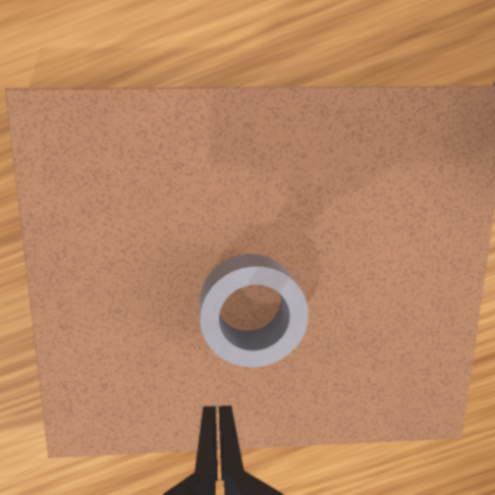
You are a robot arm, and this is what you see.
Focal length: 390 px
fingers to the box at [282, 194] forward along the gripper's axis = 0.059 m.
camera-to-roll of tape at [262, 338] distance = 0.187 m.
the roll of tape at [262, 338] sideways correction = Right 0.022 m.
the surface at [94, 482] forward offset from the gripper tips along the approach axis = 0.081 m.
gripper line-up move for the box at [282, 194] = Right 0.031 m; up 0.072 m.
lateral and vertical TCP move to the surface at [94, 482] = Left 0.073 m; down 0.108 m.
